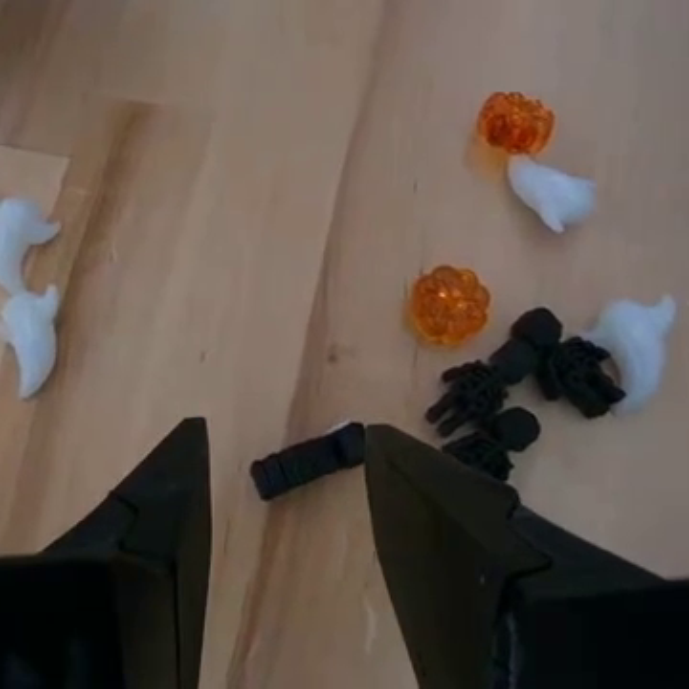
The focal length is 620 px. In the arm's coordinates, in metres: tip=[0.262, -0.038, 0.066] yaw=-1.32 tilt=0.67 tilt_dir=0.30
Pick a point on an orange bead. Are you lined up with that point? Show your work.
Orange bead: at (448, 295)
Where the gripper would land if lowered vertically: (312, 496)
Offset right in the picture ≈ 0.041 m
Offset up in the picture ≈ 0.056 m
Picture right, in the arm's axes = (cos(yaw), sin(yaw)) = (cos(-1.32), sin(-1.32)) = (0.248, -0.969)
Picture up, in the arm's axes = (-sin(yaw), cos(yaw)) = (0.969, 0.248)
Move = offset right × picture right + offset up × picture up = 0.041 × (0.248, -0.969) + 0.056 × (0.969, 0.248) = (0.064, -0.026) m
New position = tip + move = (0.262, -0.038) + (0.064, -0.026) = (0.326, -0.064) m
Length of the move = √(0.064² + (-0.026)²) = 0.069 m
Lined up (within 0.02 m)? 0.069 ≥ 0.02, so no
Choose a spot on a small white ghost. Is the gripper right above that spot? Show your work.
Small white ghost: at (559, 194)
Where the gripper would land if lowered vertically: (312, 496)
Offset right in the picture ≈ 0.076 m
Offset up in the picture ≈ 0.086 m
Picture right, in the arm's axes = (cos(yaw), sin(yaw)) = (cos(-1.32), sin(-1.32)) = (0.248, -0.969)
Picture up, in the arm's axes = (-sin(yaw), cos(yaw)) = (0.969, 0.248)
Move = offset right × picture right + offset up × picture up = 0.076 × (0.248, -0.969) + 0.086 × (0.969, 0.248) = (0.102, -0.052) m
New position = tip + move = (0.262, -0.038) + (0.102, -0.052) = (0.364, -0.090) m
Length of the move = √(0.102² + (-0.052)²) = 0.114 m
Lined up (within 0.02 m)? 0.114 ≥ 0.02, so no
